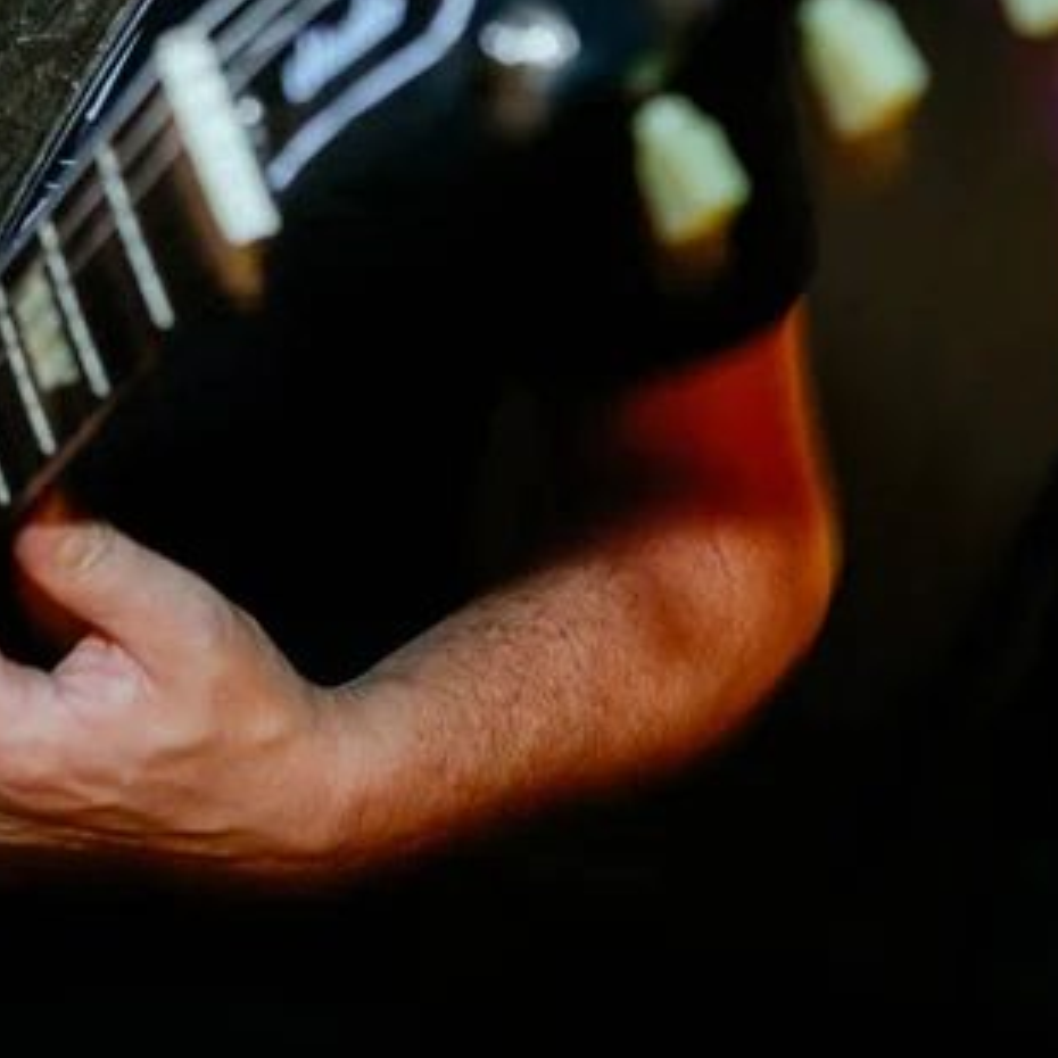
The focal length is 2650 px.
Prompt: Can you tell how far the tuning peg at (687, 186) is from the camera?
Response: about 314mm

